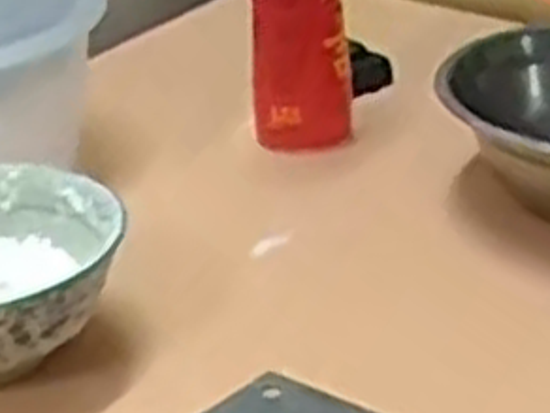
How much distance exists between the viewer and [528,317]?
0.719 meters

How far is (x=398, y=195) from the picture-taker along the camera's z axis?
0.784 metres

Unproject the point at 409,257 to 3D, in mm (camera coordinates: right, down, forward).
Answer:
(76, 29, 759)

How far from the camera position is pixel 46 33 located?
792 mm

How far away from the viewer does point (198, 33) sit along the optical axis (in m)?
0.944

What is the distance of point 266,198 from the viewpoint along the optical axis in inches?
32.67

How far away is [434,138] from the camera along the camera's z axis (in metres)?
0.791

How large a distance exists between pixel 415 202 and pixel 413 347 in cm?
8.4

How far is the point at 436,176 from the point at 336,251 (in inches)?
2.90

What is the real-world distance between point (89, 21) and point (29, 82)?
0.051m

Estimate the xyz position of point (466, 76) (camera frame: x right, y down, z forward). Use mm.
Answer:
(114, -77, 794)

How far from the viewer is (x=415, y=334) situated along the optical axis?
0.752 metres

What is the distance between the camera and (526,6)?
1080 mm

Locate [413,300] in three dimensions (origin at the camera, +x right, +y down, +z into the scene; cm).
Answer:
(7.7, 5.3, 75.2)

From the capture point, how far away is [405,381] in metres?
0.762

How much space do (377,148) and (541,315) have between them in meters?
0.164

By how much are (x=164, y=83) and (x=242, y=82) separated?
0.077m

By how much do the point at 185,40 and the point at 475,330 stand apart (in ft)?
1.085
